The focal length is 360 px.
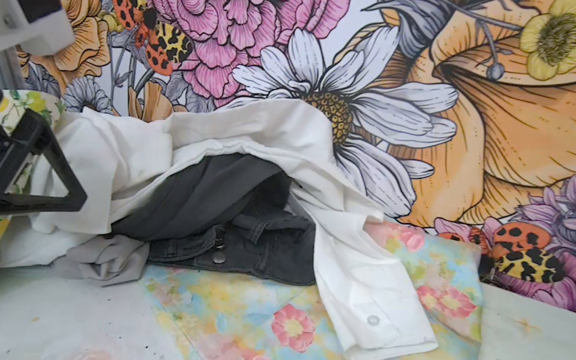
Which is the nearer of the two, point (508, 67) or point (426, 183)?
point (508, 67)

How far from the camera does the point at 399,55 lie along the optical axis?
0.448 metres

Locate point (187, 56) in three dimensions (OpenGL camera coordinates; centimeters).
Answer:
(-15.5, 16.6, -56.0)

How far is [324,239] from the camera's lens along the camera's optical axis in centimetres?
39.7

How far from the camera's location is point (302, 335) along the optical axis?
340mm

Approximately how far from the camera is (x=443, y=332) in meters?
0.337

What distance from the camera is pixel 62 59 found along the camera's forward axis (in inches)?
26.10

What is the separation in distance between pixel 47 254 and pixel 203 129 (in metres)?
0.216

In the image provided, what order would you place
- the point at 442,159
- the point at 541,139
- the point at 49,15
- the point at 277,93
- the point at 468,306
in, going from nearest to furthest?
the point at 49,15 < the point at 468,306 < the point at 541,139 < the point at 442,159 < the point at 277,93

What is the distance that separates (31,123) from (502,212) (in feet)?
1.582

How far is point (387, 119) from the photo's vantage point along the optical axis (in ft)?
1.555

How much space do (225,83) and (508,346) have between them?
469 millimetres

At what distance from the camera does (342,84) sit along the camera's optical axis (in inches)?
19.03

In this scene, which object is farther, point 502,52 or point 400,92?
point 400,92

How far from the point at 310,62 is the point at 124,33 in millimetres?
315

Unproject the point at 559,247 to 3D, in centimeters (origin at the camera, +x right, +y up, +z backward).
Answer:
(31.3, -7.8, -44.3)

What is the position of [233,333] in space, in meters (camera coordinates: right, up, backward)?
(-0.055, -0.143, -0.331)

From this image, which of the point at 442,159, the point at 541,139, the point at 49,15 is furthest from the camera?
the point at 442,159

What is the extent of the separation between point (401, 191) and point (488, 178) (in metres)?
0.096

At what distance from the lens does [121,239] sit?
0.370 meters

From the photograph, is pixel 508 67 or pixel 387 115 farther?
pixel 387 115

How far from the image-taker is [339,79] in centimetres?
48.2

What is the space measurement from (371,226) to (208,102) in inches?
11.91
